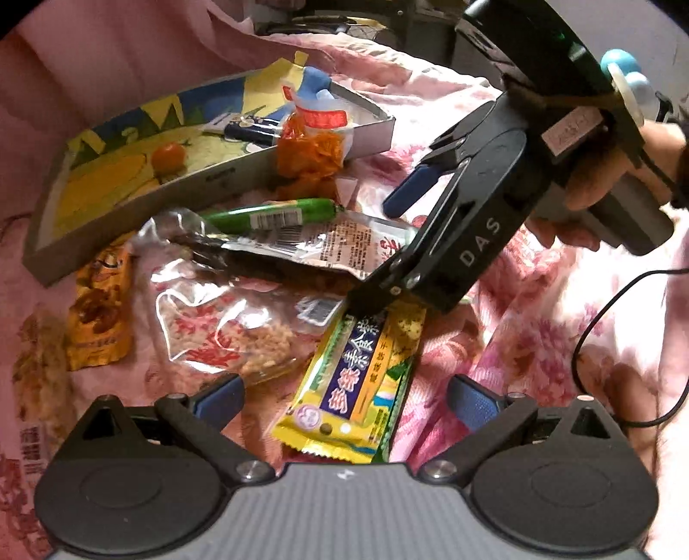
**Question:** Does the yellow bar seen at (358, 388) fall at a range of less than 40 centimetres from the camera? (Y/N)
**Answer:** Y

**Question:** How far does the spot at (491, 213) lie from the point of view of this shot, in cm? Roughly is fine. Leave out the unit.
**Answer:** 10

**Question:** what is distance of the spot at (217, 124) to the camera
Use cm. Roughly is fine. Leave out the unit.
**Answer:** 29

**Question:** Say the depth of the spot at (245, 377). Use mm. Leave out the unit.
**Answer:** 147

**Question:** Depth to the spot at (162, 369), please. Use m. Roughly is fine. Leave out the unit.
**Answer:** 0.15

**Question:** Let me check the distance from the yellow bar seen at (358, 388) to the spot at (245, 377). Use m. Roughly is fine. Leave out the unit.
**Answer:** 0.06

